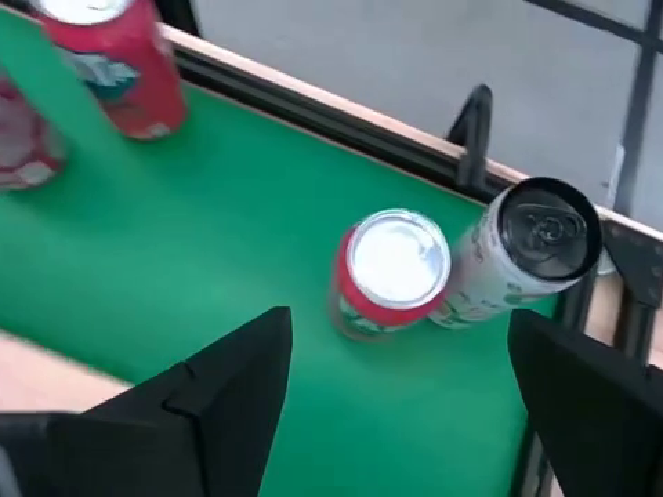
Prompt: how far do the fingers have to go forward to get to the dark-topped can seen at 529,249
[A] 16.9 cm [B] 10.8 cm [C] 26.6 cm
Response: [B] 10.8 cm

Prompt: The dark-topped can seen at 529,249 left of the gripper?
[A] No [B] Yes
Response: [A] No

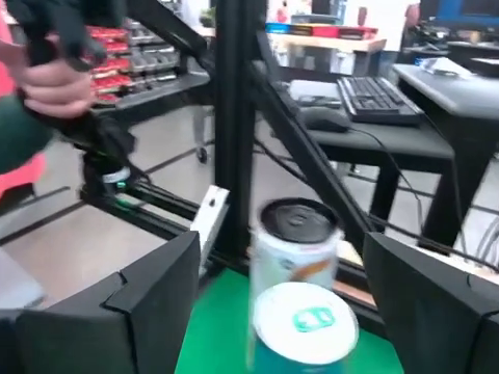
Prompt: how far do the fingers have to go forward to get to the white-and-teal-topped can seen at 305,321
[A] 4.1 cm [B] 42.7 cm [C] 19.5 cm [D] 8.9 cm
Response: [A] 4.1 cm

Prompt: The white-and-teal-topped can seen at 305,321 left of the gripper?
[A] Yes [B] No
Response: [B] No

